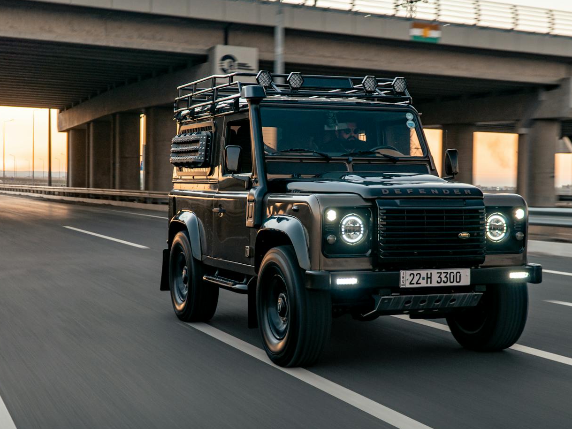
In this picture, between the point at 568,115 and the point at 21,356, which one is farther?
the point at 568,115

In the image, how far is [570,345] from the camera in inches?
278

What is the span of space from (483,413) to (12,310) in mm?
5779

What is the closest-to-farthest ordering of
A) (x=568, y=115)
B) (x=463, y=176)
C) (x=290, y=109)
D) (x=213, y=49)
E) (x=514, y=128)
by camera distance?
(x=290, y=109)
(x=213, y=49)
(x=568, y=115)
(x=463, y=176)
(x=514, y=128)

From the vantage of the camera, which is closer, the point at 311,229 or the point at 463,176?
the point at 311,229

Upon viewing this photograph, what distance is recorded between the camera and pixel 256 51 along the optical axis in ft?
108

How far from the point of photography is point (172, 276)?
28.9 ft

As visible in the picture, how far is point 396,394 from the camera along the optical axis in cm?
540

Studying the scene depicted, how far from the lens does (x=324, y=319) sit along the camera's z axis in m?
5.91

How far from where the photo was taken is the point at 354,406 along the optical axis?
5093 mm

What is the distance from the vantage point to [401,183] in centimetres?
630

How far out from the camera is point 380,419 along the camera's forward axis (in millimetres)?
4809

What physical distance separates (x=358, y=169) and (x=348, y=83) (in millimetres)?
1124

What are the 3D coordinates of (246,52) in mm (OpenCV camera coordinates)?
(-1594, -6488, 32734)

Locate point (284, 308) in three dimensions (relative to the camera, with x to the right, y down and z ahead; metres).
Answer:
(-0.01, 0.72, 6.29)

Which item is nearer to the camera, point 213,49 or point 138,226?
point 138,226

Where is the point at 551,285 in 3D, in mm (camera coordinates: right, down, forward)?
(3696, 982, 11266)

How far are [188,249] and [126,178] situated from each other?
140 ft

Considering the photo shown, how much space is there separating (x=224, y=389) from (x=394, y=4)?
29921 millimetres

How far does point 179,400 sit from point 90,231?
55.7ft

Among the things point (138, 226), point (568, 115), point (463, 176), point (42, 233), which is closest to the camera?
point (42, 233)

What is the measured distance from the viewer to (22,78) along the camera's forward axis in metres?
42.5

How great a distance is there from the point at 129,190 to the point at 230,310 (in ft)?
113
